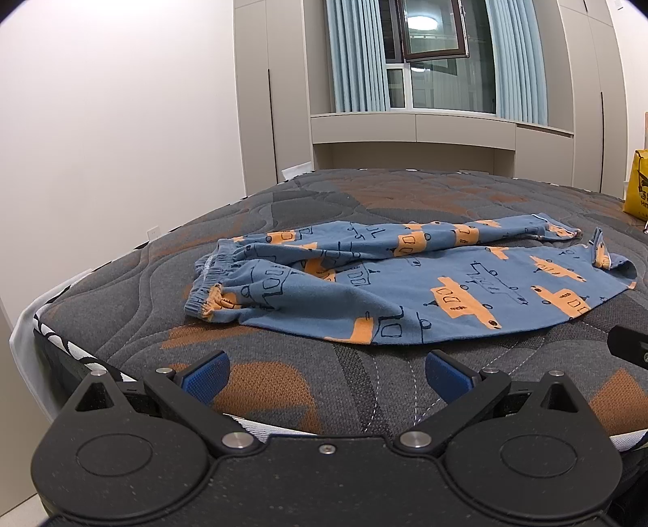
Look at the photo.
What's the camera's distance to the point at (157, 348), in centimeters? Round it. 16 centimeters
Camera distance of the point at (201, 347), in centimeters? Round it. 16 centimeters
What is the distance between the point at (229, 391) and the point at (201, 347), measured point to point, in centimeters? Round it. 5 centimeters
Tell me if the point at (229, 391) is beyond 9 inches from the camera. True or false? False
